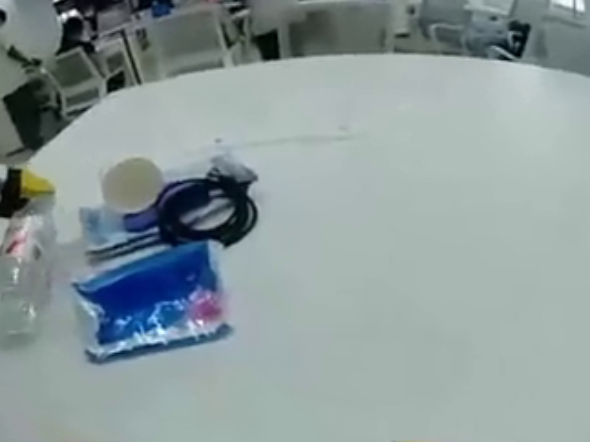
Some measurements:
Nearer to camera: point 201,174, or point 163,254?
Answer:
point 163,254
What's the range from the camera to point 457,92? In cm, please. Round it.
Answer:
72 centimeters
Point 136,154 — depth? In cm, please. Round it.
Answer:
64 centimeters
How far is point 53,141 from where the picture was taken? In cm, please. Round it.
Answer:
85 centimeters
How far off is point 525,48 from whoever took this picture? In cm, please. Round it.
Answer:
169 centimeters
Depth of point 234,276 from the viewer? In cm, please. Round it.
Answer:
35 centimeters
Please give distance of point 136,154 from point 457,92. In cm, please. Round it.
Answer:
63 centimeters
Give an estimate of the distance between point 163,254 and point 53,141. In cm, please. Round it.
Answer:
78 centimeters
